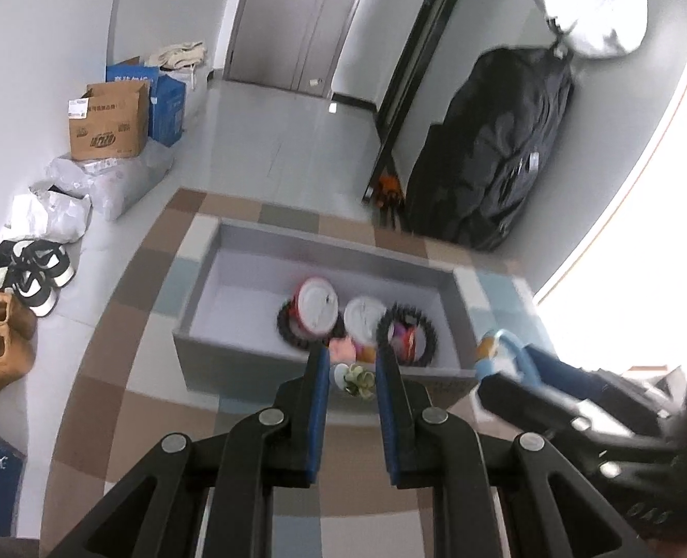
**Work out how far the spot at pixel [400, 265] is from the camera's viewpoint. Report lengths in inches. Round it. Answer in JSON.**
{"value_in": 9}

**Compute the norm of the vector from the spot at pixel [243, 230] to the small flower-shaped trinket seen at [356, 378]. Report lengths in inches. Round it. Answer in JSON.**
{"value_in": 5}

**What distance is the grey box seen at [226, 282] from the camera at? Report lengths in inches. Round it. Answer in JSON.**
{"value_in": 9}

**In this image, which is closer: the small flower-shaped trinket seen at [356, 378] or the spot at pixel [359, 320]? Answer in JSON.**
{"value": "small flower-shaped trinket seen at [356, 378]"}

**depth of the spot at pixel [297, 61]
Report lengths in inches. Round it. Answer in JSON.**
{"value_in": 78}

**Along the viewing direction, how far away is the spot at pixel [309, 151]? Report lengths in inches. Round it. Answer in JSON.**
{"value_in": 57}

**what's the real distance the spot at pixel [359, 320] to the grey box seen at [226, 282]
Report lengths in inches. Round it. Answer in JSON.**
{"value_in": 4}

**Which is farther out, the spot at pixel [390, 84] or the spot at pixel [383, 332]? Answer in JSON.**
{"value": "spot at pixel [390, 84]"}

